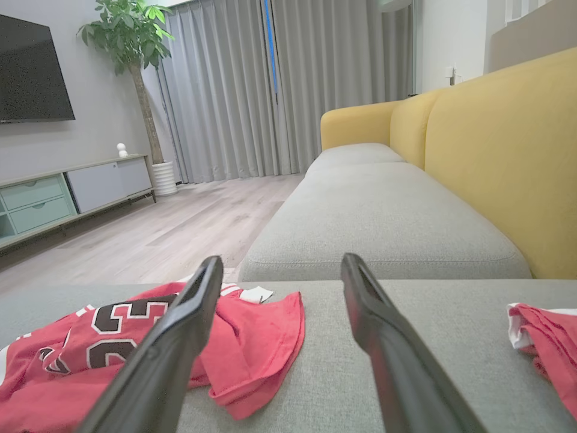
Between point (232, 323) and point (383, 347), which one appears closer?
point (383, 347)

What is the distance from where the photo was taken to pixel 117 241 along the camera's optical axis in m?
1.94

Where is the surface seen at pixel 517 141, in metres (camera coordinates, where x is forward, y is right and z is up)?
(0.633, 0.474, 0.155)

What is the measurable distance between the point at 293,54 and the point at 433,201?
319.6cm

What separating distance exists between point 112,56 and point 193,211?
191.8 cm

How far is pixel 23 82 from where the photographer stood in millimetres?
2097

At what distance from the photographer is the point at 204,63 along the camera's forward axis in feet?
11.89

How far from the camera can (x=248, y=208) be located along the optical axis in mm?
2364

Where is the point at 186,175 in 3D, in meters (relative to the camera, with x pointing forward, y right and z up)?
(4.079, -1.402, 0.552)

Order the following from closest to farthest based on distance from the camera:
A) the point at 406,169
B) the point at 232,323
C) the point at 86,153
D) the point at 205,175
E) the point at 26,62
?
the point at 232,323 → the point at 406,169 → the point at 26,62 → the point at 86,153 → the point at 205,175

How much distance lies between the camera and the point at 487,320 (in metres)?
0.30

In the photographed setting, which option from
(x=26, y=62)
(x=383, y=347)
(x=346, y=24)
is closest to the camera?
(x=383, y=347)

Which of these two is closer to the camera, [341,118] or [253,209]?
[253,209]

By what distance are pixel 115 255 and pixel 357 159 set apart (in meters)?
1.53

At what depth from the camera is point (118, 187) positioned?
2532 millimetres

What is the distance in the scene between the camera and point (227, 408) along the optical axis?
0.21 metres

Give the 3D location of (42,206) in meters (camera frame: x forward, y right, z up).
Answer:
(1.900, -1.644, 0.069)

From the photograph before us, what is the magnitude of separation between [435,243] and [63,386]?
58.2 cm

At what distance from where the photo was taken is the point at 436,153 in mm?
1272

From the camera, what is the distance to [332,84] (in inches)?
135.47

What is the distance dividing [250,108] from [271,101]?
272 mm

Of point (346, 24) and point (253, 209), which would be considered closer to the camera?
point (253, 209)

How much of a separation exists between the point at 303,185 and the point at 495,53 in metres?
1.12
